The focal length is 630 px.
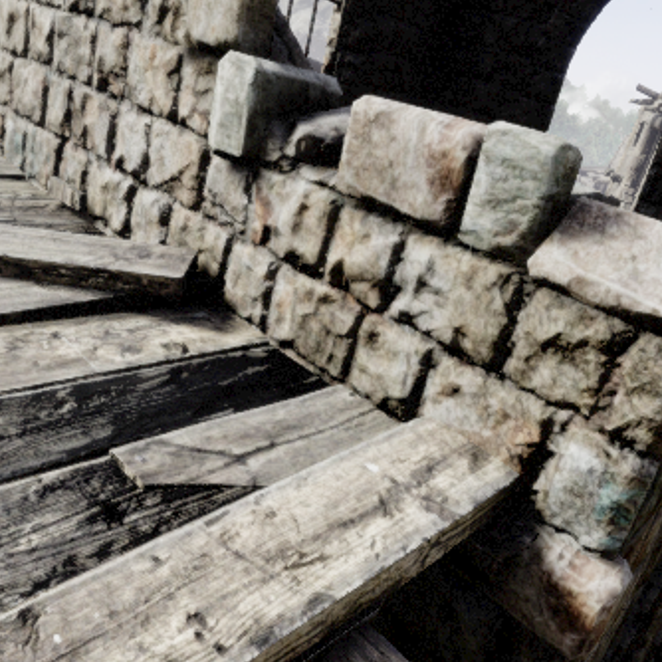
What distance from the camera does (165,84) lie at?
366 centimetres

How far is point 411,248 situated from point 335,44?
5.96 meters

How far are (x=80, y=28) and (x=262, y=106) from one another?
197cm

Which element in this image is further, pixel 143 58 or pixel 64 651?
pixel 143 58

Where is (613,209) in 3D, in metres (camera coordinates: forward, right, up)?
(2.15, 1.00, 0.43)

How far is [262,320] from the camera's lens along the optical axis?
3318 millimetres

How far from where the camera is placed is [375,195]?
2627 mm

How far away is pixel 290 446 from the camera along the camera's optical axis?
7.97ft

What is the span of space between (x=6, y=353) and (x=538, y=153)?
217cm

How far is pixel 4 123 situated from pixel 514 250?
464 cm

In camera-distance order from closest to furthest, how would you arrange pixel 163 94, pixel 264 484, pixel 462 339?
pixel 264 484, pixel 462 339, pixel 163 94

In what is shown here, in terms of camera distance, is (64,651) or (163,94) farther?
(163,94)

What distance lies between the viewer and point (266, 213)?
319 cm

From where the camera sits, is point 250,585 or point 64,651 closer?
point 64,651

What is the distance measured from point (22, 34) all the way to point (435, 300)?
4.09 m

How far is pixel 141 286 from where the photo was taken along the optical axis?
10.6ft

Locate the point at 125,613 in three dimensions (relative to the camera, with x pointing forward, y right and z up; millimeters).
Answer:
(1578, -480, -673)

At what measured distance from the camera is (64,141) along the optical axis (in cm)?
461

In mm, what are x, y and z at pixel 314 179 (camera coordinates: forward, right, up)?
(2955, -66, 705)

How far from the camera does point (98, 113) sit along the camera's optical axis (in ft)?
13.9

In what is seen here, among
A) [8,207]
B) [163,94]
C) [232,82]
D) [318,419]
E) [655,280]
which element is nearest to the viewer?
[655,280]

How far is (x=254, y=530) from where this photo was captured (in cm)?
189

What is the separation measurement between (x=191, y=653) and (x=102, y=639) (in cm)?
20
